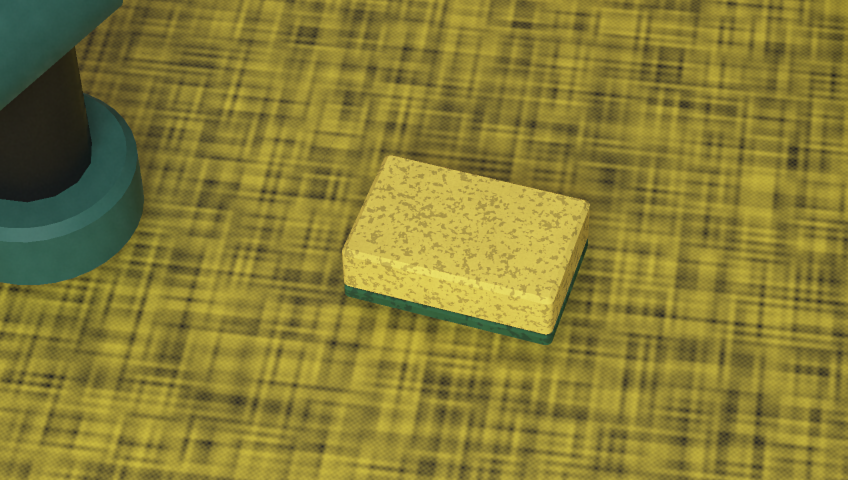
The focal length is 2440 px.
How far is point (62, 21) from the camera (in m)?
0.919
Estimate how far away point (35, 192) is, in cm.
98.2
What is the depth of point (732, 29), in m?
1.092
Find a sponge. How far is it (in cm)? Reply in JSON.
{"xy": [466, 249], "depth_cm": 97.3}
